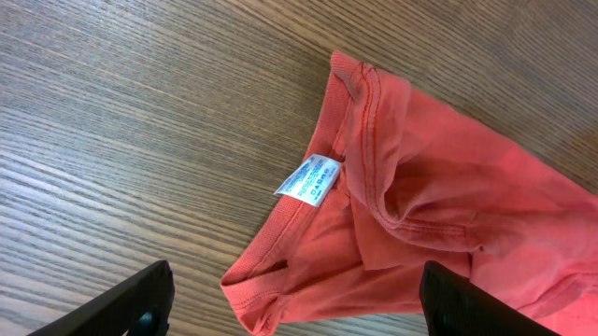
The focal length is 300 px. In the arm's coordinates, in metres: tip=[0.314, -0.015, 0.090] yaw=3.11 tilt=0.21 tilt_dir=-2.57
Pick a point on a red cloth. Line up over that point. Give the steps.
Red cloth: pixel (443, 196)
Spot straight below the gripper: (270, 168)
Gap right in the picture ≈ 0.114 m
Gap up in the picture ≈ -0.019 m
Picture right, in the arm's axes = (cos(yaw), sin(yaw)) = (cos(3.11), sin(3.11)) = (-1.000, 0.032)
Picture up, in the arm's axes = (-sin(yaw), cos(yaw)) = (-0.032, -1.000)
Move = gap right · picture right + gap up · picture up = 0.114 · (-1.000, 0.032) + (-0.019) · (-0.032, -1.000) = (-0.113, 0.023) m
New position = tip + move = (0.314, -0.015) + (-0.113, 0.023) = (0.201, 0.008) m
Distance to move = √((-0.113)² + 0.023²) = 0.115 m
Lined up already (within 0.02 m)? 0.115 ≥ 0.02, so no
